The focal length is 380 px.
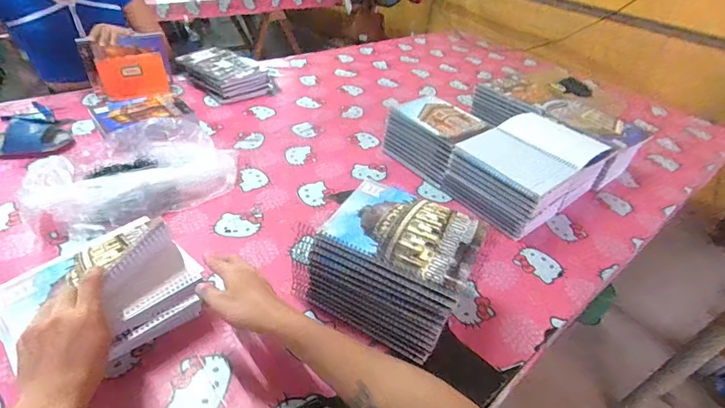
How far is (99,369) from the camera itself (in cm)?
39.0

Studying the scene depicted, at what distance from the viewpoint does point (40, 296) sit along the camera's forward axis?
0.47 metres

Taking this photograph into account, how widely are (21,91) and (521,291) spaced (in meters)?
2.36

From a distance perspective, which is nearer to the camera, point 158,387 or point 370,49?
point 158,387

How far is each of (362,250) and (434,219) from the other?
0.12 metres

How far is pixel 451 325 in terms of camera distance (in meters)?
0.58

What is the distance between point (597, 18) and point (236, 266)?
1529mm

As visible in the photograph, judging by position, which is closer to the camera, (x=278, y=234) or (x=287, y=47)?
(x=278, y=234)

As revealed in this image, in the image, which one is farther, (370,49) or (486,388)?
(370,49)

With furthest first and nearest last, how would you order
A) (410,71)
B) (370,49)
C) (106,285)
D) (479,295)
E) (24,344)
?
(370,49), (410,71), (479,295), (106,285), (24,344)

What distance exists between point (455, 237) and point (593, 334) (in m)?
1.23

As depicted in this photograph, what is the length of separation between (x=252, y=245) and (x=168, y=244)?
0.605ft

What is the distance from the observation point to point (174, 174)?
74.7 centimetres

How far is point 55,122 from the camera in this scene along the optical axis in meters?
0.94

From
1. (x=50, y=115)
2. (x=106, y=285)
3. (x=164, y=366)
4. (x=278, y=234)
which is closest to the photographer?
(x=106, y=285)

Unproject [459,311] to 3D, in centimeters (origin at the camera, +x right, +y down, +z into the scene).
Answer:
(15.4, 16.9, 60.2)

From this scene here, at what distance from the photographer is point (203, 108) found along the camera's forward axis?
107.6 centimetres

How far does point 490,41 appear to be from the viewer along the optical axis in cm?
163.9

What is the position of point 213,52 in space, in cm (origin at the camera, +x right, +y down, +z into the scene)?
(-46.8, -47.8, 120.1)

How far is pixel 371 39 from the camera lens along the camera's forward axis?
248.8 cm

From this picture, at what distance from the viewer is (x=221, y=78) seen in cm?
107.9

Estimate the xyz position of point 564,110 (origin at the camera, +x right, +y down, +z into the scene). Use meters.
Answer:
(0.521, -0.242, 0.983)

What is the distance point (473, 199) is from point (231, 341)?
0.53 m
